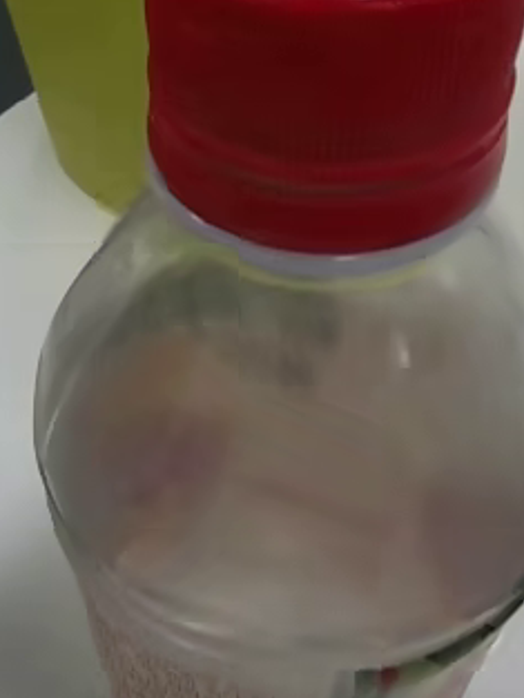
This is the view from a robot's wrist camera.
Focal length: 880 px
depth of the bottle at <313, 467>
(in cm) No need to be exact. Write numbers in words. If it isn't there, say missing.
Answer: nine centimetres
